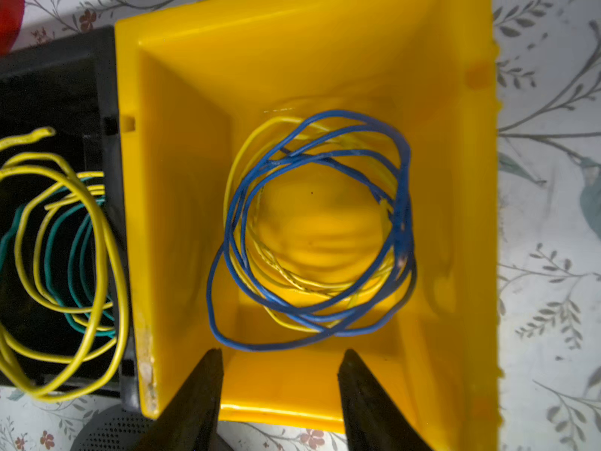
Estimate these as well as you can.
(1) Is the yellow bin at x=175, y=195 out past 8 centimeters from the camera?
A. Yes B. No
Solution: A
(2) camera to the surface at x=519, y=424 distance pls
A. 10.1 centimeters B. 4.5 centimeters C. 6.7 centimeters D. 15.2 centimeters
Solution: D
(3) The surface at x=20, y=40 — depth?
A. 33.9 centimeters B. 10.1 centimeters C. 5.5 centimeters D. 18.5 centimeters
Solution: D
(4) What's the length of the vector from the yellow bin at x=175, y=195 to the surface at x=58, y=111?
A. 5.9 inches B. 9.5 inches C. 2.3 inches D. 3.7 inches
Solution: D
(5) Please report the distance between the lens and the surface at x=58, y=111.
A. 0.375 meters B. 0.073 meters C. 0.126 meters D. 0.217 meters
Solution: C
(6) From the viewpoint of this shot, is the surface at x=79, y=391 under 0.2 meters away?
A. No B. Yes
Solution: B
